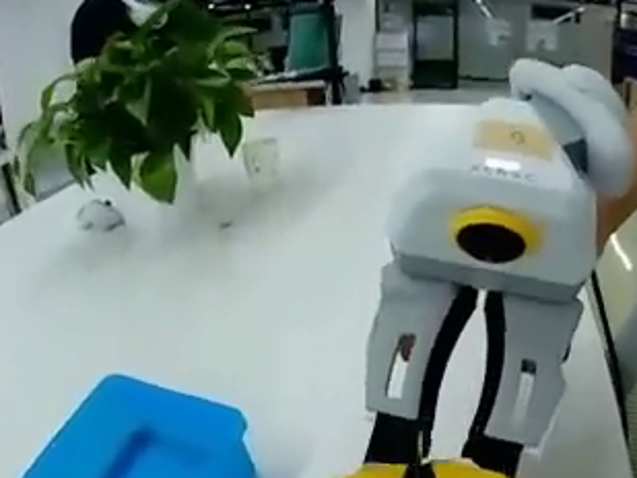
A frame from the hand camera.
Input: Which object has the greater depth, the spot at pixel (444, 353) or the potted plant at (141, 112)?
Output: The potted plant at (141, 112).
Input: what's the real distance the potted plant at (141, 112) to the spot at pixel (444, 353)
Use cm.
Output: Around 45 cm.
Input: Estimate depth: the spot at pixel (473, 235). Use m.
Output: Around 0.13 m.
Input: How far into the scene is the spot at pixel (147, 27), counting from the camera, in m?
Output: Around 0.56 m.
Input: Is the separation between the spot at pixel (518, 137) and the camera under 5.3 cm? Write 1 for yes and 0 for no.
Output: 0
